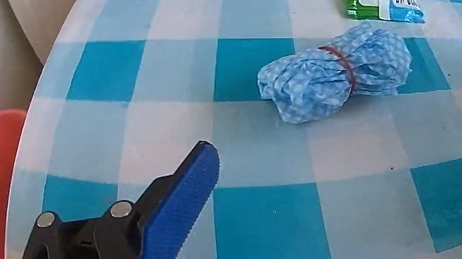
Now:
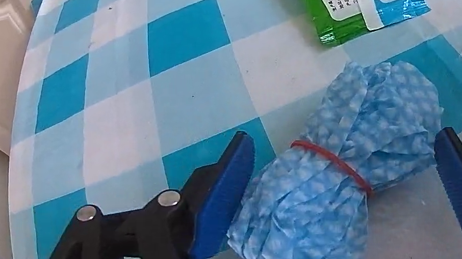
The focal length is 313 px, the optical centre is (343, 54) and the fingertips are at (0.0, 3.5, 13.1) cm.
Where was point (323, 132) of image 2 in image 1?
[340, 45]
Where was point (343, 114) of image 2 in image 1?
[354, 40]
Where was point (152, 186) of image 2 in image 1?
[203, 52]
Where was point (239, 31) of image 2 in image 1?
out of view
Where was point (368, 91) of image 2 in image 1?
[372, 35]
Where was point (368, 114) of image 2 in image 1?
[368, 47]
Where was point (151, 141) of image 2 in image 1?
[212, 28]
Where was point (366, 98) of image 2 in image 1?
[369, 38]
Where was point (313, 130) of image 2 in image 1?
[334, 43]
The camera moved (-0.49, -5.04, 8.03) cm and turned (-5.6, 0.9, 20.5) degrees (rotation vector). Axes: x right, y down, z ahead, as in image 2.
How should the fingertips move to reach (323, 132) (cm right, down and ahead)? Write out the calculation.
Match in image 1: (340, 45)
Lens distortion: small
Corrected for the turn = (340, 45) rotated by (5.6, -0.9, -20.5) degrees = (327, 17)
Shift in y = 17 - 132 = -115 px
Pixels from centre = 17 - 54 = -37 px
Depth = (focal length × move down - pixels from centre × move ahead) / shift = (313 × (-5.04) - (-37) × 8.03) / (-115) = (-1577.52 - (-297.11)) / (-115) = -1280.41 / (-115) = 11.1 cm
Right of the camera = (x - centre x) × depth / focal length = (323 - 343) × 11.1 / 313 = -0.7 cm
Down from the camera = (y - centre y) × depth / focal length = (132 - 54) × 11.1 / 313 = 2.8 cm
From the fingertips = (right, down, depth) - fingertips = (-0.7, 2.8, 11.1) - (0.0, 3.5, 13.1) = (-0.7, -0.7, -2.0) cm
Between the fingers? maybe
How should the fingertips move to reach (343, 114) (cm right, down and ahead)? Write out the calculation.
Match in image 1: (354, 40)
Lens distortion: small
Corrected for the turn = (354, 40) rotated by (5.6, -0.9, -20.5) degrees = (338, 8)
Shift in y = 8 - 114 = -106 px
Pixels from centre = 8 - 54 = -46 px
Depth = (focal length × move down - pixels from centre × move ahead) / shift = (313 × (-5.04) - (-46) × 8.03) / (-106) = (-1577.52 - (-369.38)) / (-106) = -1208.14 / (-106) = 11.4 cm
Right of the camera = (x - centre x) × depth / focal length = (343 - 343) × 11.4 / 313 = 0.0 cm
Down from the camera = (y - centre y) × depth / focal length = (114 - 54) × 11.4 / 313 = 2.2 cm
From the fingertips = (right, down, depth) - fingertips = (0.0, 2.2, 11.4) - (0.0, 3.5, 13.1) = (0.0, -1.3, -1.7) cm
Between the fingers? maybe
